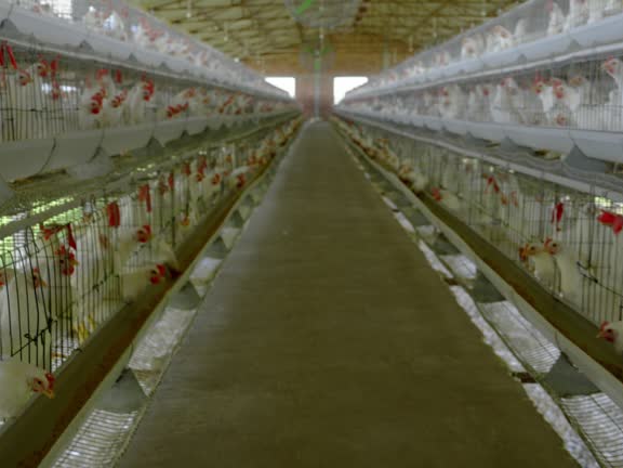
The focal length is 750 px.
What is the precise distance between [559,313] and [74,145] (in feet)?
6.58

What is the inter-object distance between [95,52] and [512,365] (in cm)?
246

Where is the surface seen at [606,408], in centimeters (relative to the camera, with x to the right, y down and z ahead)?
(109, 65, 281)

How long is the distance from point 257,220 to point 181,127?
235 cm

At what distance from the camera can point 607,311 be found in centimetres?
299

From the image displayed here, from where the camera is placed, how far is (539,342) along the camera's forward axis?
3622mm

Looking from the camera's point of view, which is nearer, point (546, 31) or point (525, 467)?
point (525, 467)

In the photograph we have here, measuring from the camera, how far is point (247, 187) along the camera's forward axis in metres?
7.49

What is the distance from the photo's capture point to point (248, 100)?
11066 mm

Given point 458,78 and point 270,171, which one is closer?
point 458,78

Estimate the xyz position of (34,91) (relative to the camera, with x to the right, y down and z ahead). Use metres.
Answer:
(-1.01, -0.52, 2.69)

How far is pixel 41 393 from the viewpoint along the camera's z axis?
2.13m

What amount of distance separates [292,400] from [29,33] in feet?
6.89

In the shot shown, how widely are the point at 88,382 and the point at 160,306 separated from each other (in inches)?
38.5

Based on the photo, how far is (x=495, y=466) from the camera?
2.42 metres

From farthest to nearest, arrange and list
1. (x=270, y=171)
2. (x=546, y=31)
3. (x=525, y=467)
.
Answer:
(x=270, y=171)
(x=546, y=31)
(x=525, y=467)

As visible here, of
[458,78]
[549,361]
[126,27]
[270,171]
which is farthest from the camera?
[270,171]

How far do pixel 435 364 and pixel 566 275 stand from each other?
675 mm

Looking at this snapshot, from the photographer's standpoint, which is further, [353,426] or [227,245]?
[227,245]

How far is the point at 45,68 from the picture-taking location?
2.80 metres

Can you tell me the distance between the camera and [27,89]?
8.71 feet

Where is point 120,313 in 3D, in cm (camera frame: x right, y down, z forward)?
(-80, 33, 312)

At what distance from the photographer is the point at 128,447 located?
252 cm
